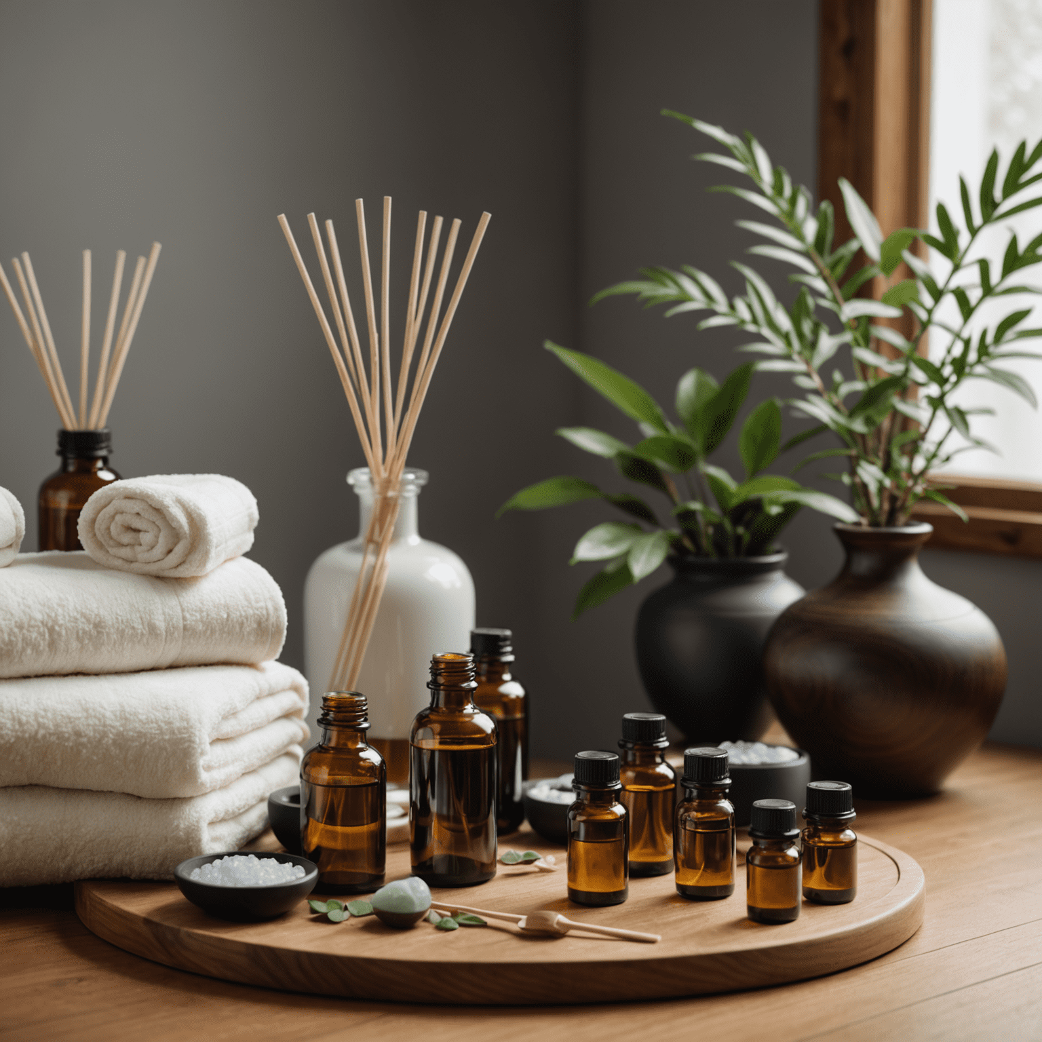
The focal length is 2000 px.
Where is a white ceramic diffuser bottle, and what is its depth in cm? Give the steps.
Location: (398, 623)
Endpoints: (389, 783), (408, 467)
Span in pixels = √((408 − 389)² + (783 − 467)²) = 317 px
Physical span ≈ 17.0 cm
Distance from the camera = focal length × physical span / span in pixels = 2000 × 17.0 / 317 = 107.3 cm
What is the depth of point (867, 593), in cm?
114.2
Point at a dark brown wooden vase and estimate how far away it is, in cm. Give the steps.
Location: (884, 670)
Endpoints: (866, 528), (901, 797)
Span in pixels = √((901 − 866)² + (797 − 528)²) = 271 px
Physical span ≈ 15.3 cm
Distance from the camera = focal length × physical span / span in pixels = 2000 × 15.3 / 271 = 112.9 cm
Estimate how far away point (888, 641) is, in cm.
111.3
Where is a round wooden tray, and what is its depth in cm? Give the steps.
Location: (507, 950)
Endpoints: (101, 937), (914, 931)
Span in pixels = √((914 − 101)² + (937 − 931)²) = 813 px
Physical span ≈ 35.7 cm
Distance from the camera = focal length × physical span / span in pixels = 2000 × 35.7 / 813 = 87.8 cm
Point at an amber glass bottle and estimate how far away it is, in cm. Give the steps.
Location: (452, 781)
Endpoints: (450, 651), (452, 884)
Span in pixels = √((452 − 450)² + (884 − 651)²) = 233 px
Physical span ≈ 11.0 cm
Distance from the camera = focal length × physical span / span in pixels = 2000 × 11.0 / 233 = 94.4 cm
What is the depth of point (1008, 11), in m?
1.36
